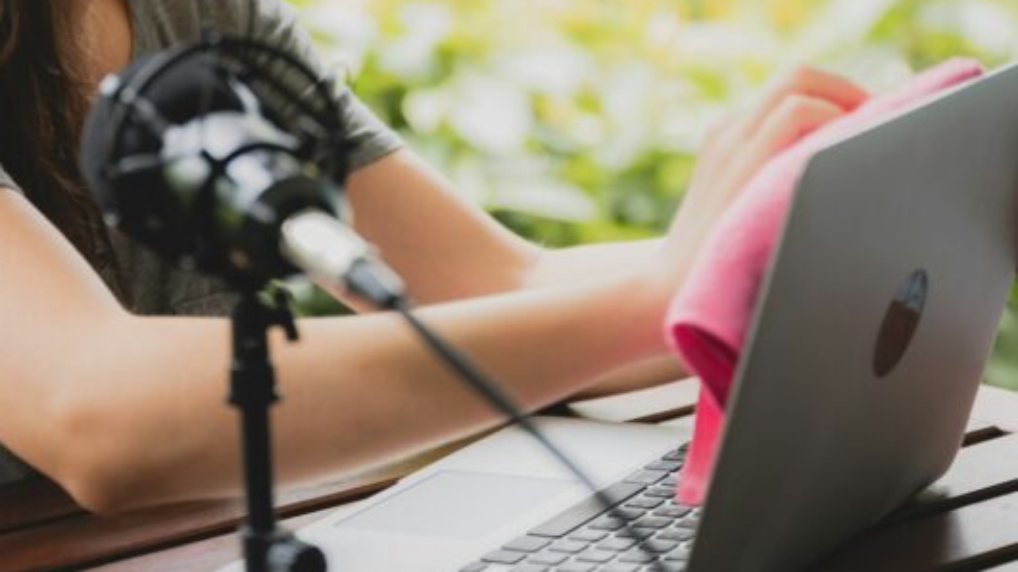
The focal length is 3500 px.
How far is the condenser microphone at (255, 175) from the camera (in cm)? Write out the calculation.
Edge pixels: (101, 87), (402, 295)
Actual size parallel to the image plane ≈ 14.6 cm
Size in the image = √((402 − 101)² + (295 − 87)²) = 366 px
Distance = focal length × actual size / size in the image = 3500 × 14.6 / 366 = 139.6 cm
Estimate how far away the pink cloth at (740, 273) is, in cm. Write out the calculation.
Edge pixels: (964, 60), (677, 498)
Actual size parallel to the image plane ≈ 22.6 cm
Size in the image = √((964 − 677)² + (498 − 60)²) = 524 px
Distance = focal length × actual size / size in the image = 3500 × 22.6 / 524 = 151.0 cm
